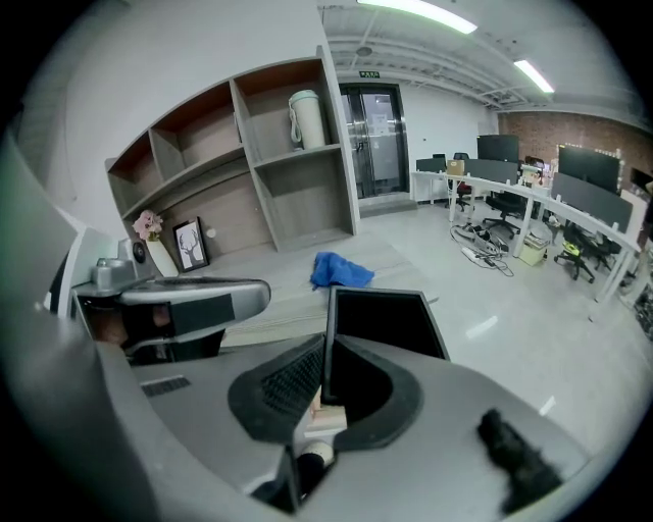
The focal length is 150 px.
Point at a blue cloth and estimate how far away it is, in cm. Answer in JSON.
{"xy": [334, 269], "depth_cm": 28.4}
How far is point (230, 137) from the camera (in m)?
0.38
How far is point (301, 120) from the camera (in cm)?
34.9
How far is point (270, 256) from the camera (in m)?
0.47
